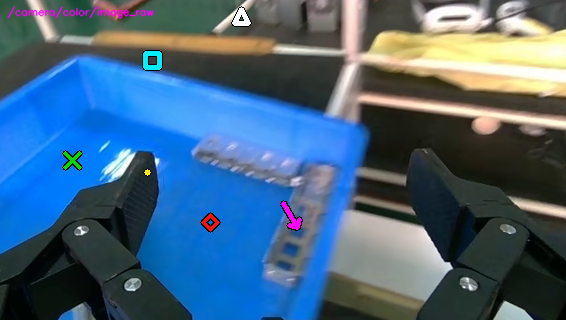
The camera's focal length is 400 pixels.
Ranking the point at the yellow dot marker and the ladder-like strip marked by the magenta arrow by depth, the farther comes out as the ladder-like strip marked by the magenta arrow.
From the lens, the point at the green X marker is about 0.420 metres away.
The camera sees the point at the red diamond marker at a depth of 0.379 metres.
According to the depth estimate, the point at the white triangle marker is 1.301 metres from the camera.
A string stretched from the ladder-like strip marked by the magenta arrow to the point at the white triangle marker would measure 1.090 metres.
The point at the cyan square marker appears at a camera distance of 0.648 metres.
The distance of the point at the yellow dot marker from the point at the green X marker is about 0.334 metres.
